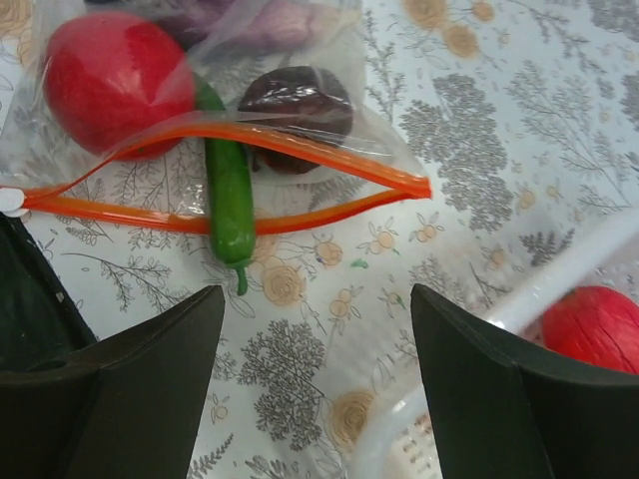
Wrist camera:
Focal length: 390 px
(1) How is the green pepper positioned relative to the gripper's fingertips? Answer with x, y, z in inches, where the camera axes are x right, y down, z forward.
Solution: [-1.9, -0.9, 3.0]
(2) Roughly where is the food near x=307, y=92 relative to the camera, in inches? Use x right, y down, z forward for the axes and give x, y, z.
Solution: [-0.3, -3.3, 8.6]
